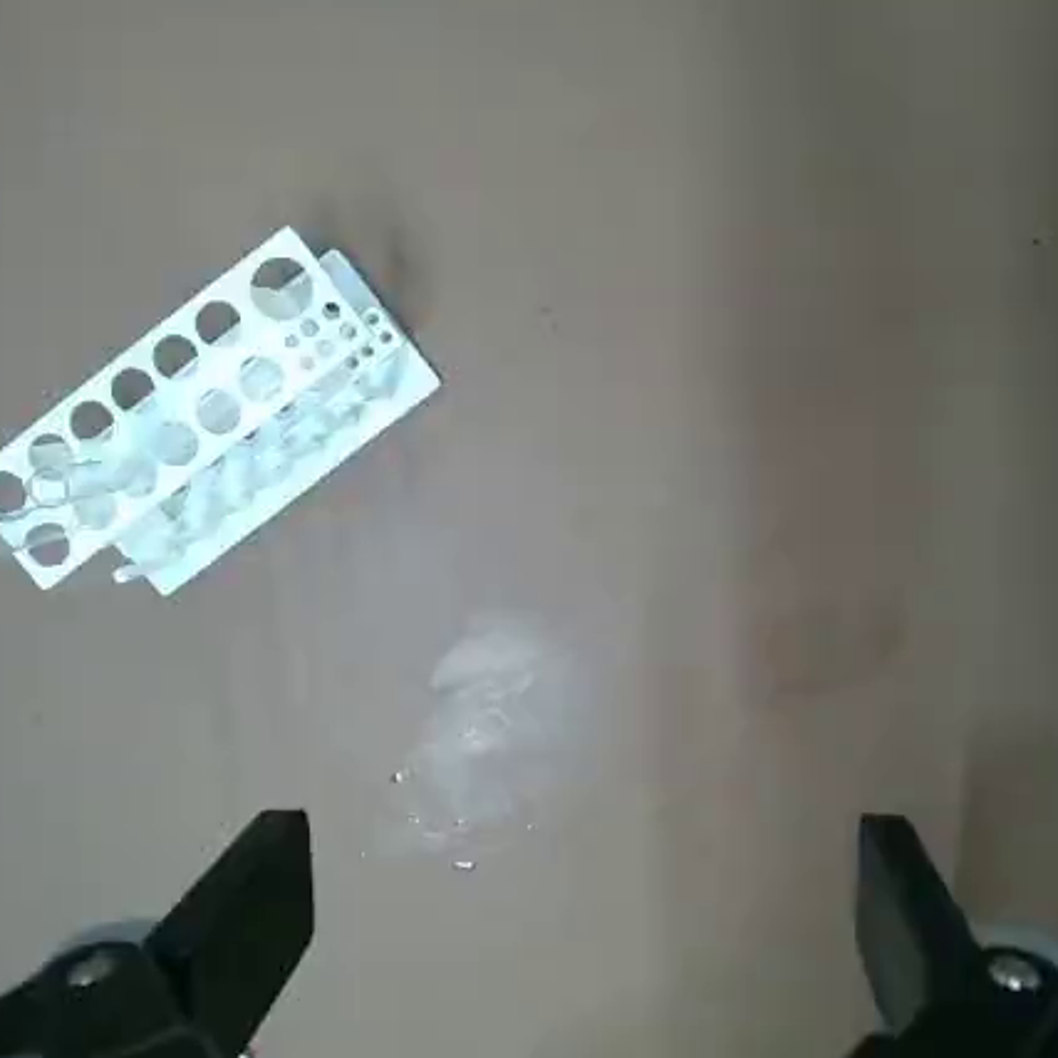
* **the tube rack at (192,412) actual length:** 23.9 cm.
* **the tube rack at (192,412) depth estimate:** 48.8 cm.
